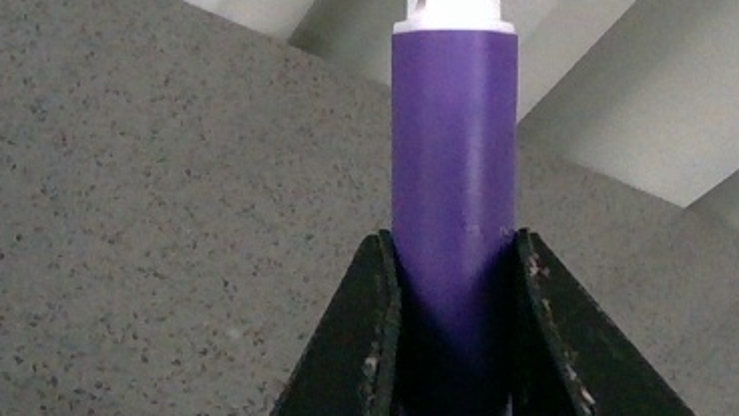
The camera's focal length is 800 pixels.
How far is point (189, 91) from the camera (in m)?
0.366
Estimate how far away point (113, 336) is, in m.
0.261
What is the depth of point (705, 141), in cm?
52.5
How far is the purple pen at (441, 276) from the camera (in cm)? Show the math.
Physical span ≈ 1.2 cm
Edge pixels: (402, 276), (507, 276)
Span in pixels = 507 - 402 = 105 px
Depth = focal length * physical span / span in pixels = 800 * 1.2 / 105 = 9.1 cm
